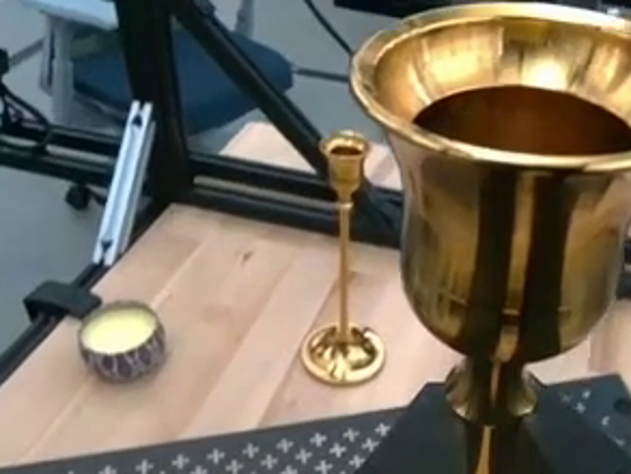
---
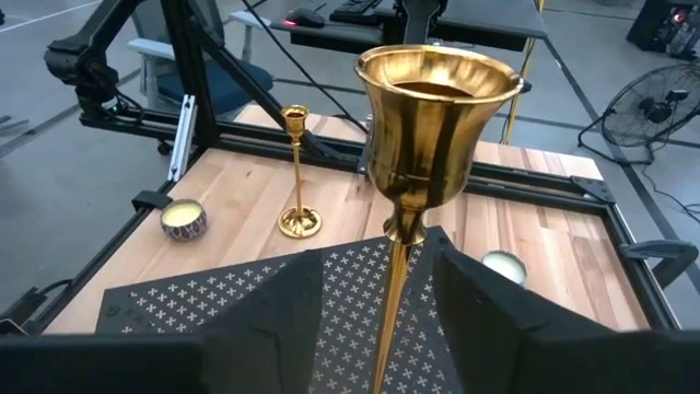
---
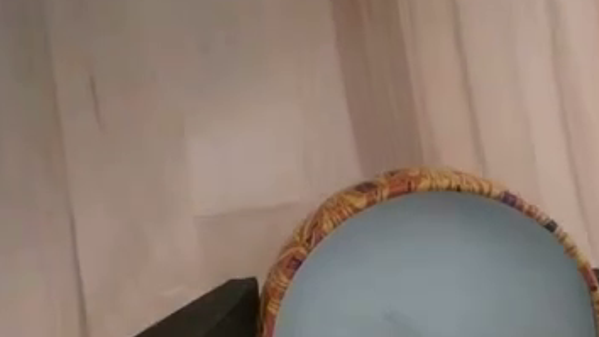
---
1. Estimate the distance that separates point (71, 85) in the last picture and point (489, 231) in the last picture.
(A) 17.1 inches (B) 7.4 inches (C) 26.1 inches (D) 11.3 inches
B
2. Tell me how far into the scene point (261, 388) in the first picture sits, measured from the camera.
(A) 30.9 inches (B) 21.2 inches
B
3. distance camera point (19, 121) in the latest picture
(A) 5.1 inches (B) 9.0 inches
B
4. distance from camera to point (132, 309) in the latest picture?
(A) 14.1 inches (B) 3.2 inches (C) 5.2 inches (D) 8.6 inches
D
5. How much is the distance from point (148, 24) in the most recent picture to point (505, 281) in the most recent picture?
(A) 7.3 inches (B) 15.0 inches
A
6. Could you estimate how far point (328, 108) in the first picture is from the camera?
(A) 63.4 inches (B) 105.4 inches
B
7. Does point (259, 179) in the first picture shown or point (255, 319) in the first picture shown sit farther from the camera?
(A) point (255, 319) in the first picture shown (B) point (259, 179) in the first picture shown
B
